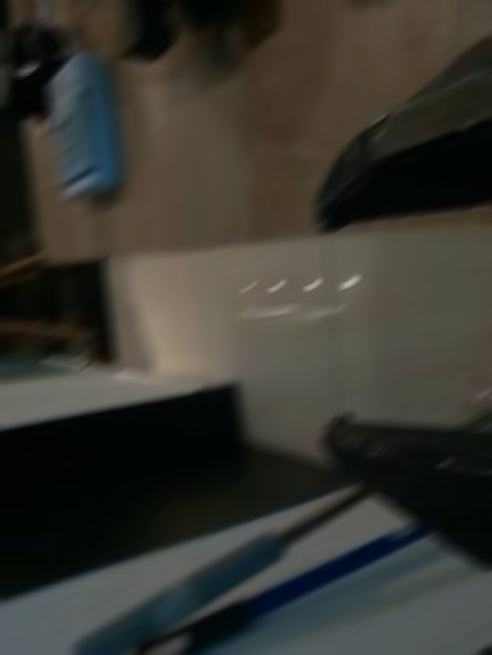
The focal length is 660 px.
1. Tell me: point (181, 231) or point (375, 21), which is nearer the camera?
point (375, 21)
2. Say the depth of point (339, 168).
9.7 cm
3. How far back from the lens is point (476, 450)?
7.7 cm
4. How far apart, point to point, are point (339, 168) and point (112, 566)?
68.3 cm
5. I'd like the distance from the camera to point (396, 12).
23.4 cm
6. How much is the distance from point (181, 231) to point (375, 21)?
18.1 cm
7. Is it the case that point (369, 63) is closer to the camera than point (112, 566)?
yep
